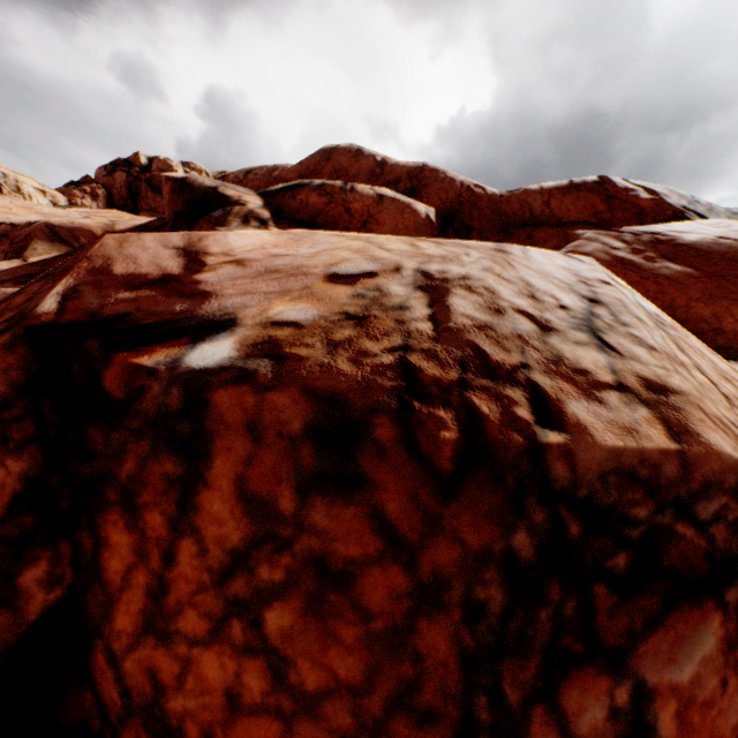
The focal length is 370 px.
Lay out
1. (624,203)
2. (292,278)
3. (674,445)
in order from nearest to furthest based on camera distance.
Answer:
(674,445)
(292,278)
(624,203)

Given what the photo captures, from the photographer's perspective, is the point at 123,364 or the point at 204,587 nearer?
the point at 204,587

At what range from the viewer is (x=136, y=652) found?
2674 millimetres

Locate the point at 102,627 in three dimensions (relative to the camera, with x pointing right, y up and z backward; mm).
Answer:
(-2050, -1988, -2834)

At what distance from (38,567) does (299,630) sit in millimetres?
2336

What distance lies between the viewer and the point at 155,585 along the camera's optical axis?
2.66 m

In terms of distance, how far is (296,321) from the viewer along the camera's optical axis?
3182 millimetres

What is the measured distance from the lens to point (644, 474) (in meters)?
2.60

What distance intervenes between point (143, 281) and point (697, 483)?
5.13 meters

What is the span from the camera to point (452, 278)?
13.3 feet

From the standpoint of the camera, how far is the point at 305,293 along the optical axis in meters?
3.62

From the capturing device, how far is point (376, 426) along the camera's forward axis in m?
2.19

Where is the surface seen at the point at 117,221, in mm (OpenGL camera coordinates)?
(-10824, 6316, -15852)

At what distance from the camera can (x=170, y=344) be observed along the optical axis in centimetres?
286

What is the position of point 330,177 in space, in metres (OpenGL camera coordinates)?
(-1.84, 9.14, -17.56)

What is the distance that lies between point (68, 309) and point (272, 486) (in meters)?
2.57

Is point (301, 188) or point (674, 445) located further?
point (301, 188)

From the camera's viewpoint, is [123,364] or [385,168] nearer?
[123,364]

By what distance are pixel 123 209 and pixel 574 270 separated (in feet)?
247

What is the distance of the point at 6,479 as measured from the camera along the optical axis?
296cm

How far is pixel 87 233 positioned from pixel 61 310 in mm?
15100

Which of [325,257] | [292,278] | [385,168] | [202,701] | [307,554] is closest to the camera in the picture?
[307,554]

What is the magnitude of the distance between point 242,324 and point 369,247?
2.32m
